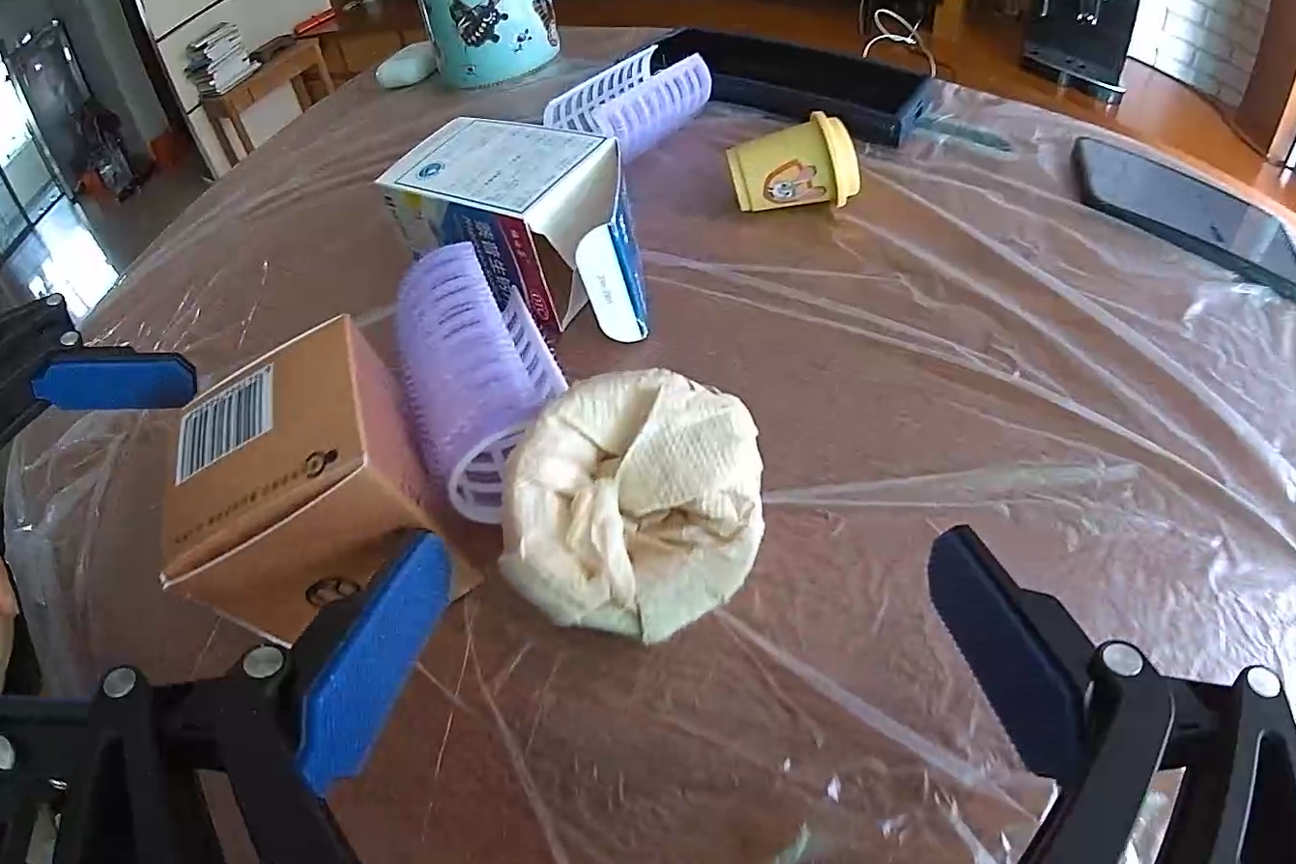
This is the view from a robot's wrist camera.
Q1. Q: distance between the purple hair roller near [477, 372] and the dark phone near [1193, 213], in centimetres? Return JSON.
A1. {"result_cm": 30.1}

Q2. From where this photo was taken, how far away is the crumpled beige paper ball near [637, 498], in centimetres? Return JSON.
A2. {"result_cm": 11.1}

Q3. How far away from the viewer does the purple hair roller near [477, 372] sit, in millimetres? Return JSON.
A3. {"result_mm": 123}

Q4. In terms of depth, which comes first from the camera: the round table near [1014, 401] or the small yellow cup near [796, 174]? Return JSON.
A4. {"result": "round table"}

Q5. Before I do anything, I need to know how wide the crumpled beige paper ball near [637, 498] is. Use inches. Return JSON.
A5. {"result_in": 2.0}

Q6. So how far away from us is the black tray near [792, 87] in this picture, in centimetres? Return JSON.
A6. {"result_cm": 25.1}

